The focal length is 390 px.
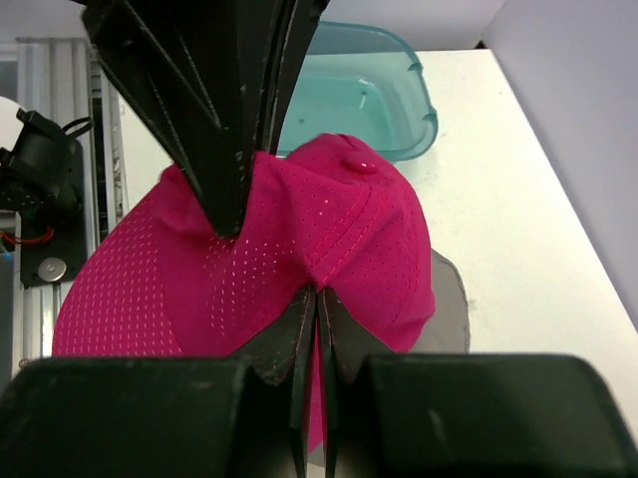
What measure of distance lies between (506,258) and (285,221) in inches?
21.91

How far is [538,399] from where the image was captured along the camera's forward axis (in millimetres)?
30

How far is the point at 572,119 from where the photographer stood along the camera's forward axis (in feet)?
2.138

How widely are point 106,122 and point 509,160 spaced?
655 mm

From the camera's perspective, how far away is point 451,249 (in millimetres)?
588

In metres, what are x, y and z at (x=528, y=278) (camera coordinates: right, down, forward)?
(0.324, 0.062, 0.596)

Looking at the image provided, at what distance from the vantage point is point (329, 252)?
133 mm

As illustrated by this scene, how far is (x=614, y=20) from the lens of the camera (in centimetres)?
56.7

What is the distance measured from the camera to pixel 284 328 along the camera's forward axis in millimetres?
97

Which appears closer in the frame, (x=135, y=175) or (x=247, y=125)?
(x=247, y=125)

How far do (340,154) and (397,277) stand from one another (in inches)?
2.09

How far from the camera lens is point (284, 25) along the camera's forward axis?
0.121 metres

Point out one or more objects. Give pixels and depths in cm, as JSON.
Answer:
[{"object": "teal tray", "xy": [372, 105], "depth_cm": 66.3}, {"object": "grey hat", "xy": [451, 309], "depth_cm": 29.9}]

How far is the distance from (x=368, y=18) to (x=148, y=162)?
0.465 m

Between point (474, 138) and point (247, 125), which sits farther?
point (474, 138)

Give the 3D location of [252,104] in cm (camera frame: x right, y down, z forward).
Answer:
(-2.0, -4.1, 12.1)

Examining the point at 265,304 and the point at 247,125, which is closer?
the point at 247,125

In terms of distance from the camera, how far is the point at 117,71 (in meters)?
0.128
